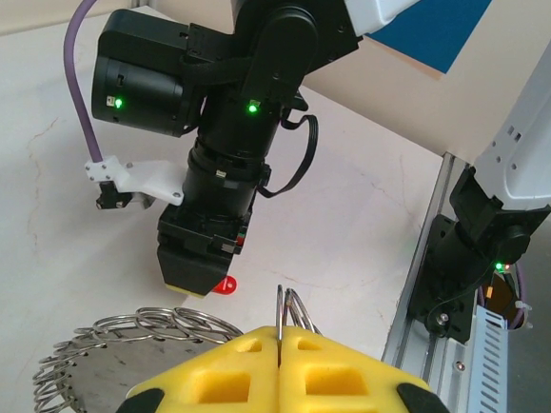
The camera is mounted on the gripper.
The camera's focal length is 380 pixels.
Q1. Estimate how far the spot at x=30, y=198 lies from the spot at x=296, y=344 in the physical scene. Use inches.
A1. 16 in.

Q2. Please determine how far apart the spot at x=428, y=394 and the spot at x=366, y=147 are. Use inches.
A2. 24 in.

Q3. What's the range from the camera to the spot at x=296, y=344 (inches)?
A3. 3 in.

Q4. Which has the lower depth value, the spot at x=509, y=388 or the spot at x=313, y=51?
A4. The spot at x=313, y=51.

Q5. Is the camera closer to the spot at x=446, y=52 than to the spot at x=428, y=394?
A5. No.

Q6. Find the distance between the spot at x=30, y=198 and the camera. Use inches.
A6. 15 in.

Q7. Tell me how far into the scene the spot at x=366, y=147 sits, measured from the camera. Use inches.
A7. 25 in.

Q8. what's the real distance the spot at x=313, y=51 to the spot at x=446, y=52
Use inches.
A8. 21 in.

